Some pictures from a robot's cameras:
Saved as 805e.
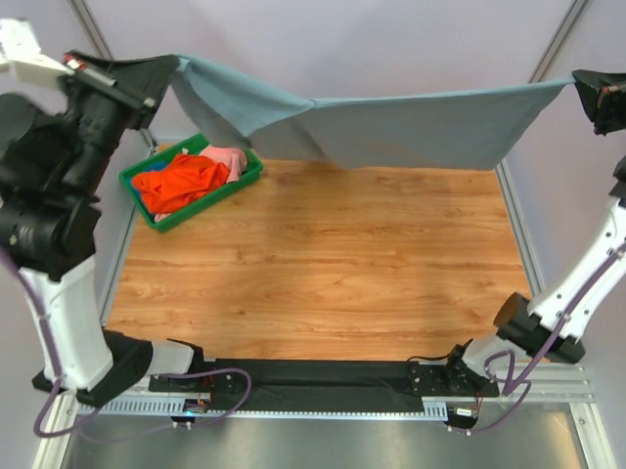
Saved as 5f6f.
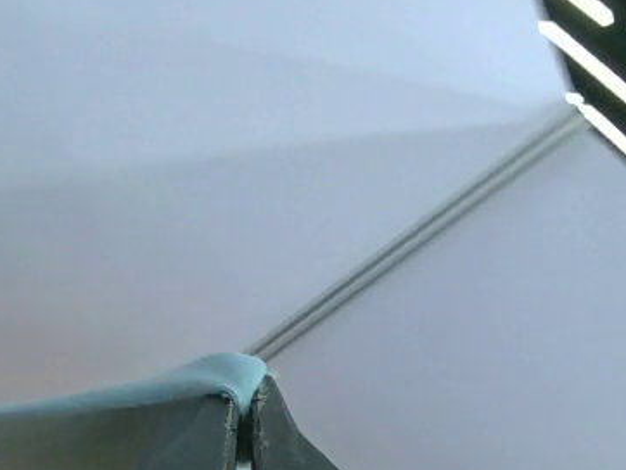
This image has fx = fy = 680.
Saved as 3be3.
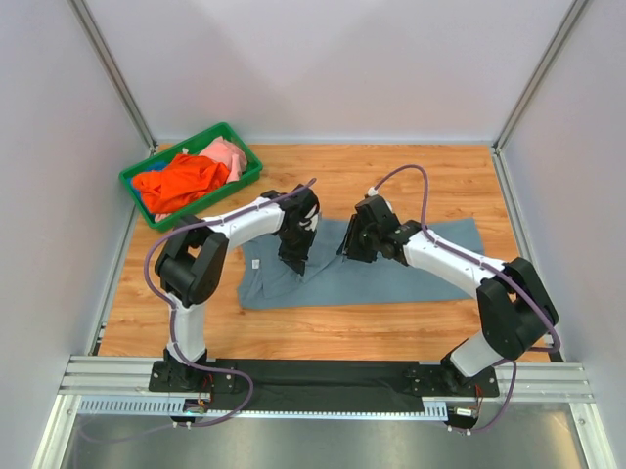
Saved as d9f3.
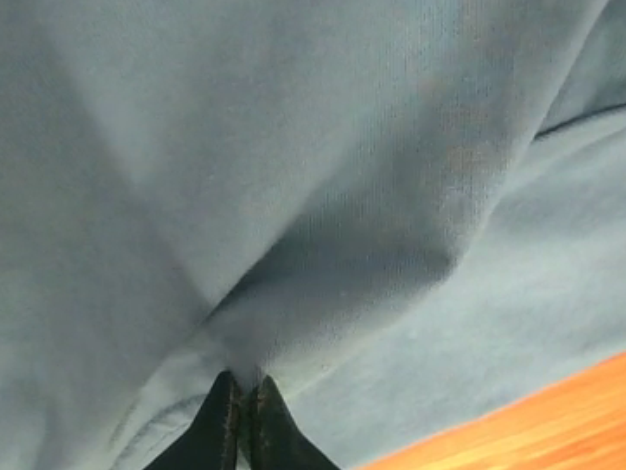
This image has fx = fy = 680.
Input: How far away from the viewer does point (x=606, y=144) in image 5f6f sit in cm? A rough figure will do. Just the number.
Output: 102
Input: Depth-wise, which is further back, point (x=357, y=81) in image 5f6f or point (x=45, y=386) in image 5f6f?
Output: point (x=45, y=386) in image 5f6f
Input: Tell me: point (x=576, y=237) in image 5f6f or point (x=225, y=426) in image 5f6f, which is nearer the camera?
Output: point (x=225, y=426) in image 5f6f
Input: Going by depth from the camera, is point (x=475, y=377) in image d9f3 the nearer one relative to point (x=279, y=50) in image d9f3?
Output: No
